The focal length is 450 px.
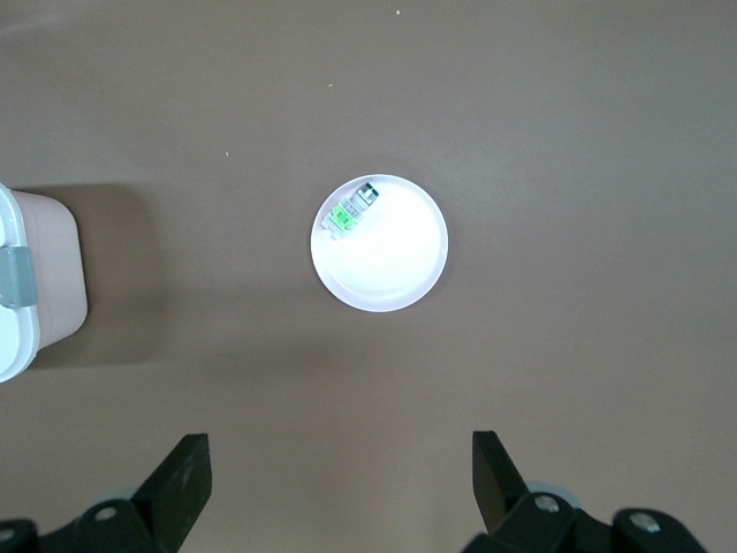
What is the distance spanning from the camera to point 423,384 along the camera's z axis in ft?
2.090

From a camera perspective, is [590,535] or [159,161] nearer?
[590,535]

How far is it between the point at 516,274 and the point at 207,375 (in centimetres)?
46.0

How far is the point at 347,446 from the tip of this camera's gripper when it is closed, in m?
0.521

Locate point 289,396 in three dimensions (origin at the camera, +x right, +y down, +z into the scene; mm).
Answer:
(-118, 171, 642)

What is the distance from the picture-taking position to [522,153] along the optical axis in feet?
1.960

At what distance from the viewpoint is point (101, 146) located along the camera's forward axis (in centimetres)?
60.5

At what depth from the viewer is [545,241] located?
61.1 centimetres

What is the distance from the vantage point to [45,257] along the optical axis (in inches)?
20.68

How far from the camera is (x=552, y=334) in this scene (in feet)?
2.053

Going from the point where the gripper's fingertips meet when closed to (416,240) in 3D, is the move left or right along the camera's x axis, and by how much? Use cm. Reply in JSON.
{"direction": "right", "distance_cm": 7.2}

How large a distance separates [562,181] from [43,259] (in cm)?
65.9

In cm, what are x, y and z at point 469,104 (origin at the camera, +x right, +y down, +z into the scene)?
(13.1, -23.2, 59.1)

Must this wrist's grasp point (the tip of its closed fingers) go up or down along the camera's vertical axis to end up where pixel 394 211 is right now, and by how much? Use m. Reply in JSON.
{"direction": "up", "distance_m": 0.150}

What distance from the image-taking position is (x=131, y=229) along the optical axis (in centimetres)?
61.7

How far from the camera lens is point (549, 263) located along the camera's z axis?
0.614 meters

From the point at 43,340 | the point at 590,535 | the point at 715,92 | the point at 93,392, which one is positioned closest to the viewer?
the point at 590,535

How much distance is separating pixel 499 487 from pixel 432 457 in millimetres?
576

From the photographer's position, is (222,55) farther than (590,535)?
Yes

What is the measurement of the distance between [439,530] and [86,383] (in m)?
0.564

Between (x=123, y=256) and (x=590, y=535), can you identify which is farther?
(x=123, y=256)

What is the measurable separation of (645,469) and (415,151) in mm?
569

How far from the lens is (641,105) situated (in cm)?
58.8

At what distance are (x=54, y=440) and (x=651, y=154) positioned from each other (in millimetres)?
942

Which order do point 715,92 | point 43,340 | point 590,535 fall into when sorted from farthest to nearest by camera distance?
point 715,92
point 43,340
point 590,535

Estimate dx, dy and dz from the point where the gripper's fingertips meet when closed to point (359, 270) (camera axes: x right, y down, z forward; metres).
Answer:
(-0.005, -0.071, 0.452)

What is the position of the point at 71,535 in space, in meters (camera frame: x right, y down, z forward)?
(-0.067, 0.058, 0.099)
